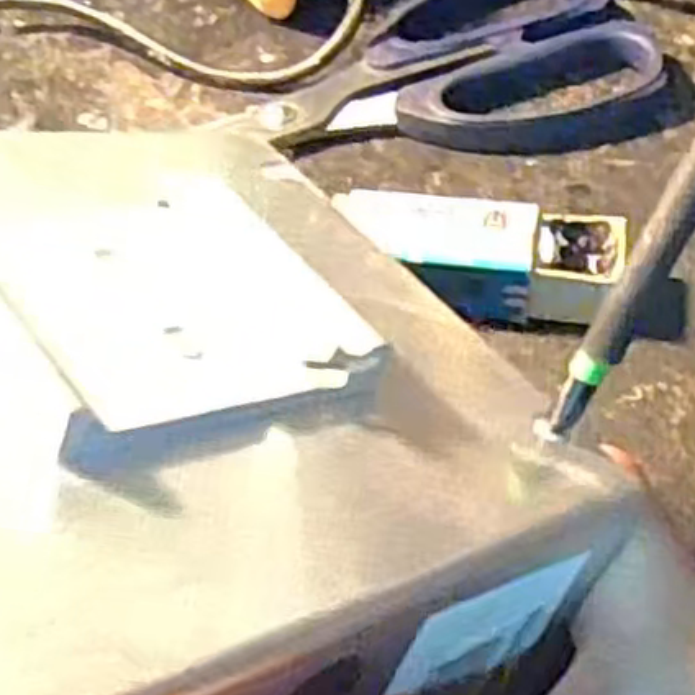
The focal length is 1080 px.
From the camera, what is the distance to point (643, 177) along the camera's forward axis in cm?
28.7

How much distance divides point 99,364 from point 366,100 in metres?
0.193

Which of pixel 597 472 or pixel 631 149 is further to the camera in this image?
pixel 631 149

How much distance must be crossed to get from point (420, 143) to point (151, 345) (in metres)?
0.177

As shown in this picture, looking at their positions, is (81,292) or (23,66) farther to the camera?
(23,66)

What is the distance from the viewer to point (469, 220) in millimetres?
256

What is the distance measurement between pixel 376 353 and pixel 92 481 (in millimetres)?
44

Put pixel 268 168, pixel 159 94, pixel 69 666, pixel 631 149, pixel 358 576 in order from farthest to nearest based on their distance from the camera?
pixel 159 94 > pixel 631 149 > pixel 268 168 > pixel 358 576 > pixel 69 666

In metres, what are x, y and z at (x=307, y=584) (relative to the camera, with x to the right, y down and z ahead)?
(-0.004, 0.026, 0.120)

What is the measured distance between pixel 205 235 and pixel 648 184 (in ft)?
0.535

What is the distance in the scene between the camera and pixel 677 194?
14.1 cm

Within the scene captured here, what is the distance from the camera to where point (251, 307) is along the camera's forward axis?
0.151 meters

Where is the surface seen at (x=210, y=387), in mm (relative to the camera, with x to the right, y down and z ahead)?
(-17, 5, 138)

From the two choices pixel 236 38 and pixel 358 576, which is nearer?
pixel 358 576

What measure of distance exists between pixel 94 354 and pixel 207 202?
1.56 inches

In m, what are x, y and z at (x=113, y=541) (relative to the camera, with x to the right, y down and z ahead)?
(-0.024, 0.020, 0.116)

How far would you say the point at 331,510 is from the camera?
131 millimetres

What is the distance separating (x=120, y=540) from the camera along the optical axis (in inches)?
4.59

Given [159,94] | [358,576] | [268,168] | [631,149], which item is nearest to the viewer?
[358,576]

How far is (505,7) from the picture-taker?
34.5 cm

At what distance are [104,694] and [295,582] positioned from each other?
0.026 meters

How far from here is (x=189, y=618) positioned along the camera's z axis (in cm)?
11.1

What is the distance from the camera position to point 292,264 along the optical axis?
15.8 cm
